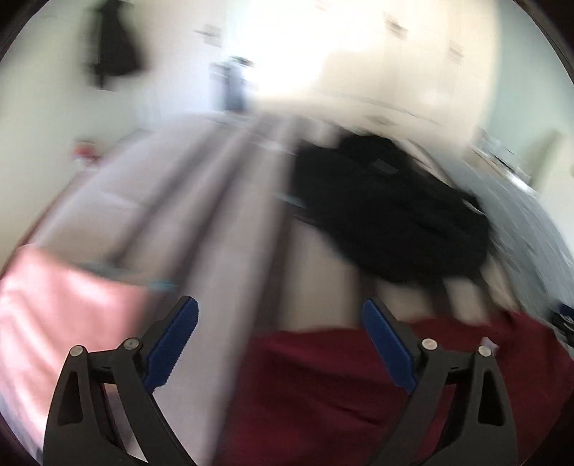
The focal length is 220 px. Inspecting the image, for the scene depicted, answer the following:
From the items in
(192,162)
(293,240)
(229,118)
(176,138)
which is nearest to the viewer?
(293,240)

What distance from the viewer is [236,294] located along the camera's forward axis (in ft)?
0.64

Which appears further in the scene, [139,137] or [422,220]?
[139,137]

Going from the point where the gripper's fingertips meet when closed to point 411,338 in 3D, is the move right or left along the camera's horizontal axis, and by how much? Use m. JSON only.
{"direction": "right", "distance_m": 0.053}

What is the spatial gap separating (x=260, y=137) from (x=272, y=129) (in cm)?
6.8

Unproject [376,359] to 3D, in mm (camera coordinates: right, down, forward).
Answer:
(76, 100, 144)

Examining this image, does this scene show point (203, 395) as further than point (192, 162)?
No

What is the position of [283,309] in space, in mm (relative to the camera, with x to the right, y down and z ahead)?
(3, 66, 188)

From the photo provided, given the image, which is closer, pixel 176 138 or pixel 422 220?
pixel 422 220

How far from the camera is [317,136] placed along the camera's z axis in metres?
0.50

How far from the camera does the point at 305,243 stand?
0.25 m

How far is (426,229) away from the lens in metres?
0.20

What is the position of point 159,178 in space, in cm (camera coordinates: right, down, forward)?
(-21.7, -10.1, 34.1)

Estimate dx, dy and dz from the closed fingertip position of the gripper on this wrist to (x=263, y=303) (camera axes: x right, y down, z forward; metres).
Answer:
(-0.016, 0.027, 0.061)

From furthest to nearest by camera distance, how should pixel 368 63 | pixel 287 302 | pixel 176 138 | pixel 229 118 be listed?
1. pixel 368 63
2. pixel 229 118
3. pixel 176 138
4. pixel 287 302

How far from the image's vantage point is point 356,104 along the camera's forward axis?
1032 mm

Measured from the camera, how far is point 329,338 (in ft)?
0.53

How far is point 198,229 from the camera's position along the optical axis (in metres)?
0.25

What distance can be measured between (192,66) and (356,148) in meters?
1.85

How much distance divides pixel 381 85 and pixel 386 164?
1.04 meters

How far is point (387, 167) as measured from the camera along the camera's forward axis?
0.29 m

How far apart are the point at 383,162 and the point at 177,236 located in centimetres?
31.0

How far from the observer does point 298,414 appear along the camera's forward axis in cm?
11.7

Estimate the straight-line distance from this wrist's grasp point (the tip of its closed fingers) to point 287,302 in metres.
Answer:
0.07

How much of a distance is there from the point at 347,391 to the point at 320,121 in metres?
0.68

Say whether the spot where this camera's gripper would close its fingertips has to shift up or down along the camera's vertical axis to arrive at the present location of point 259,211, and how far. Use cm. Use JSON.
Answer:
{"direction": "up", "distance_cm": 6.5}

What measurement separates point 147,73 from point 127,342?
2.37m
